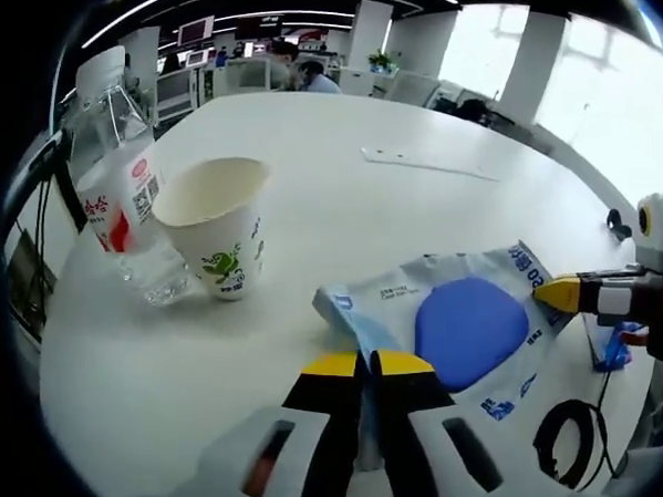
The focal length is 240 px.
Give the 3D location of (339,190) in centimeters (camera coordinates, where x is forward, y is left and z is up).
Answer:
(27.1, -0.8, 6.8)

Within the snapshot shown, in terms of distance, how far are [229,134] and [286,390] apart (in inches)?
17.13

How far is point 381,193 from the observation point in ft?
0.911

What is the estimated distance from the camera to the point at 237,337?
0.144m

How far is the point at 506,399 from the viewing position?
0.320 feet

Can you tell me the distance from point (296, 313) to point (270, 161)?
235 mm

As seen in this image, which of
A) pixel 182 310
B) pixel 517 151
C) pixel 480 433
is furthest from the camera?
pixel 517 151

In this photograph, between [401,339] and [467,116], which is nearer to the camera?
[401,339]

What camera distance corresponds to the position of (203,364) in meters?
0.126

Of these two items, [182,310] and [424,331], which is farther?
[182,310]

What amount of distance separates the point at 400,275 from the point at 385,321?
3.8 centimetres

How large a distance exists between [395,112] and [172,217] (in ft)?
2.305

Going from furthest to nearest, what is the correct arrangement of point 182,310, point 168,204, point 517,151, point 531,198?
point 517,151, point 531,198, point 182,310, point 168,204

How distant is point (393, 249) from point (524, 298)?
0.435 ft

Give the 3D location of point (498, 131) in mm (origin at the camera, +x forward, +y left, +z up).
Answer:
(1925, -1856, 1371)

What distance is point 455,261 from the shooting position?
169mm

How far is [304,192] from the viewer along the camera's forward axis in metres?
0.263

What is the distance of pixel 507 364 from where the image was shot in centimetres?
11.4

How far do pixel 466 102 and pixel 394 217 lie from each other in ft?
8.347

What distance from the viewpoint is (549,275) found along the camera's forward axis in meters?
0.149

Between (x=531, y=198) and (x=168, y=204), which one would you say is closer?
(x=168, y=204)

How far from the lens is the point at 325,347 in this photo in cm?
14.6

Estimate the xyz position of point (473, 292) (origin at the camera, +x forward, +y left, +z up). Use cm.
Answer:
(14.9, -10.4, -3.3)
